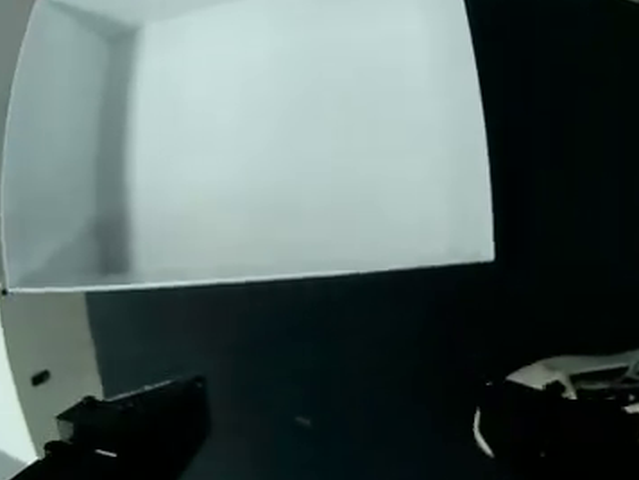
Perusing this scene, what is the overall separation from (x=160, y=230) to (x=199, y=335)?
0.381ft

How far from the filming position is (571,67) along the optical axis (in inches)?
11.99

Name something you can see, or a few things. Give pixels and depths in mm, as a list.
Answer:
- white box [262,101]: 351 mm

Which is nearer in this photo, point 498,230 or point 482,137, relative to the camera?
point 482,137

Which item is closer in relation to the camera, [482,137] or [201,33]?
[482,137]

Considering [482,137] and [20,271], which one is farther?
[20,271]

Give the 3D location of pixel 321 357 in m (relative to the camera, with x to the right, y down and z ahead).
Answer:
(0.001, 0.112, 0.349)

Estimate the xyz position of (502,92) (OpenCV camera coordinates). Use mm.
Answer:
(175, -146, 318)

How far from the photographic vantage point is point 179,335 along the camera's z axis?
0.371m

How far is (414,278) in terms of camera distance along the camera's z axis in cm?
33.5

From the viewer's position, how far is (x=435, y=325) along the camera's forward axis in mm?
333

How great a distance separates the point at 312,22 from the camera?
0.342 m

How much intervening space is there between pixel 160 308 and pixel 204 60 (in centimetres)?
26.8

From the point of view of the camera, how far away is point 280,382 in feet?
1.168

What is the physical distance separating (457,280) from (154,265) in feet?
0.994

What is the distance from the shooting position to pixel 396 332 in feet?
1.110

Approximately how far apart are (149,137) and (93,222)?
11.5 centimetres

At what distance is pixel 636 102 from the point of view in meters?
0.292
